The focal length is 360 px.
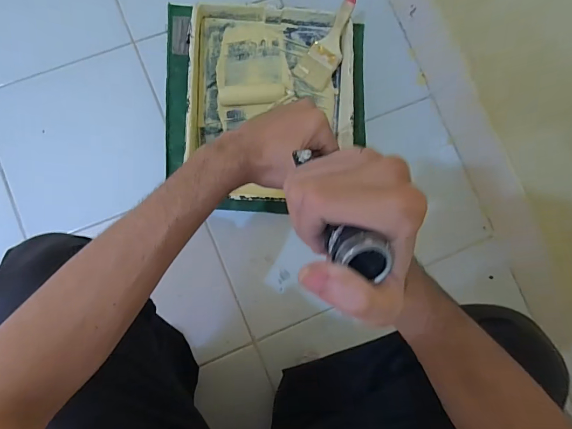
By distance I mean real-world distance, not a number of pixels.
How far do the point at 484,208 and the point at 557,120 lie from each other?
0.207m

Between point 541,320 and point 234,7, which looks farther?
point 541,320

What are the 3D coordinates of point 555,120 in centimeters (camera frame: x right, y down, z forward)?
(39.1, -13.8, 57.7)

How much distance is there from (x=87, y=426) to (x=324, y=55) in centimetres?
65.4

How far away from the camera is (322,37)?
2.176 ft

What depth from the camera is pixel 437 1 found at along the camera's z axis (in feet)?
2.178

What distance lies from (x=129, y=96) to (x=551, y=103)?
2.241 feet

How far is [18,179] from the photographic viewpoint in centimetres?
59.1

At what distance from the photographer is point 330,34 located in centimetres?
65.4

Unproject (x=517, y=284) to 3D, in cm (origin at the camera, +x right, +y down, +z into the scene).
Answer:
(42.6, 13.0, 72.7)

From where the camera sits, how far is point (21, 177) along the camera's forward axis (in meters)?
0.592

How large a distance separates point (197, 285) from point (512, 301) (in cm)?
59.4

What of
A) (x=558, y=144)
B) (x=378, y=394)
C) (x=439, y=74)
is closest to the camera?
(x=378, y=394)

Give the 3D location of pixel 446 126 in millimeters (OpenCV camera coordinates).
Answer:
(308, -172, 746)

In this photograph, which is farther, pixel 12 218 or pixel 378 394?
pixel 12 218

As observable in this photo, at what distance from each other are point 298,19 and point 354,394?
60.4 centimetres

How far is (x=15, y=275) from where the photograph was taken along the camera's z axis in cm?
30.1

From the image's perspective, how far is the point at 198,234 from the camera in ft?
2.102

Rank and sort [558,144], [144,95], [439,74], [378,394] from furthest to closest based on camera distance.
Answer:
[439,74], [144,95], [558,144], [378,394]

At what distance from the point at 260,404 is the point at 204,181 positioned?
51.4 cm

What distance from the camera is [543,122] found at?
59.3 centimetres

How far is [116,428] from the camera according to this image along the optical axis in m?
0.405
